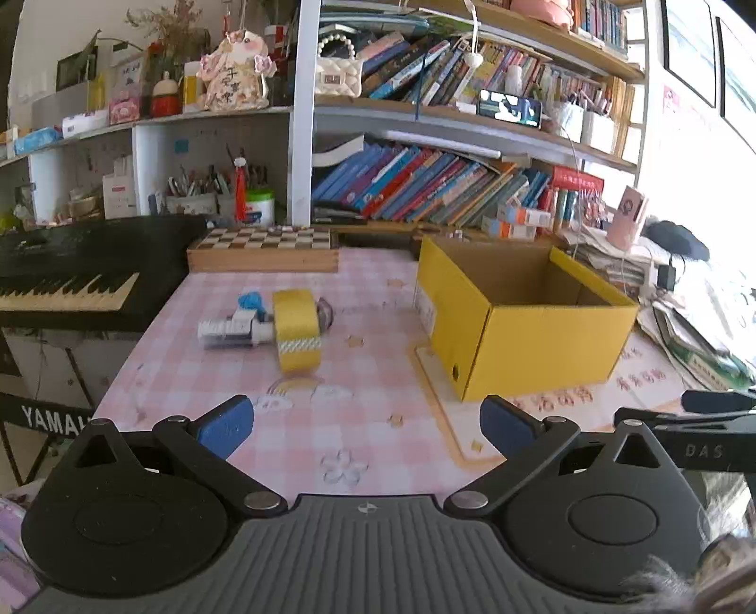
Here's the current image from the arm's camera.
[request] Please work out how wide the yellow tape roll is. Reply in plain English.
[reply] The yellow tape roll is approximately 43mm in width.
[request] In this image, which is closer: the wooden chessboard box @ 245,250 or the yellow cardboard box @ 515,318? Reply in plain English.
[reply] Looking at the wooden chessboard box @ 245,250 and the yellow cardboard box @ 515,318, the camera sits closer to the yellow cardboard box.
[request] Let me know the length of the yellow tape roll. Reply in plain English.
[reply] The longest measurement of the yellow tape roll is around 85mm.
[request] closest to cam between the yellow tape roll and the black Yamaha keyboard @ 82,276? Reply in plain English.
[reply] Looking at the yellow tape roll and the black Yamaha keyboard @ 82,276, what sits nearer the lens is the yellow tape roll.
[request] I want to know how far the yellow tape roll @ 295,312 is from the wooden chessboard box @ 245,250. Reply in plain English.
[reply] A string stretched from the yellow tape roll @ 295,312 to the wooden chessboard box @ 245,250 would measure 309mm.
